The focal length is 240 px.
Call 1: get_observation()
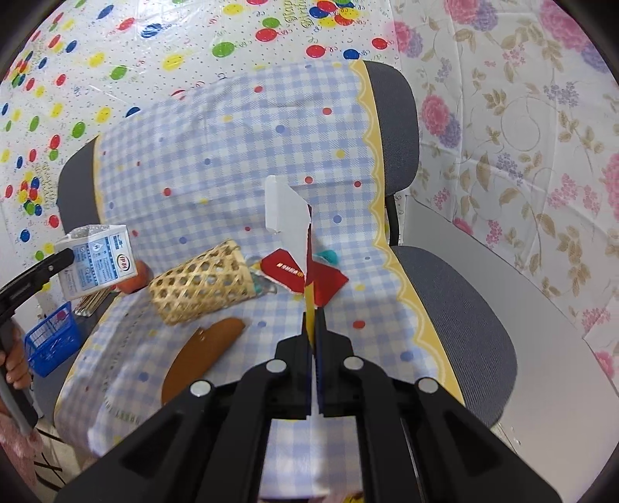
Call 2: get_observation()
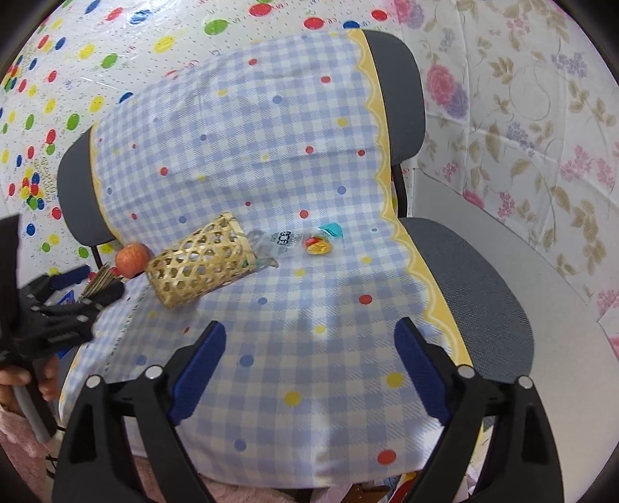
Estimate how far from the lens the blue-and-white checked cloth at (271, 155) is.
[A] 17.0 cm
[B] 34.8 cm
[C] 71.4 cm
B
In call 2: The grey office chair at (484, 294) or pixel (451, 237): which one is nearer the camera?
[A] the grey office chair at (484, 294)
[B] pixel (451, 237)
A
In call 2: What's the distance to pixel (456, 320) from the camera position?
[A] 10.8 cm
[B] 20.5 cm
B
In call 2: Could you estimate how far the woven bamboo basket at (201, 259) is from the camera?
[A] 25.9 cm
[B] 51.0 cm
A
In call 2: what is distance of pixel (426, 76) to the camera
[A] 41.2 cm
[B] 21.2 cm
A
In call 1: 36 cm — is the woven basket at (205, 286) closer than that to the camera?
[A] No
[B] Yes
B
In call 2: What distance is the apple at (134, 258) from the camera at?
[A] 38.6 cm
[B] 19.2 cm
A
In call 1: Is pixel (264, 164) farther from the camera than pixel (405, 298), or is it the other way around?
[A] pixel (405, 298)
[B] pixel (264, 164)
B
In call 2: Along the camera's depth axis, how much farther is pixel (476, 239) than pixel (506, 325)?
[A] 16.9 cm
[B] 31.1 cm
B
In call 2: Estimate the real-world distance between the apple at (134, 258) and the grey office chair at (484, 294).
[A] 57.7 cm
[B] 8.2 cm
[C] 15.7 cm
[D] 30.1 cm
A
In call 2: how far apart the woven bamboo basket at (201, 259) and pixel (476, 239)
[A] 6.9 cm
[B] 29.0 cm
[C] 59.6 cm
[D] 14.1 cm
C
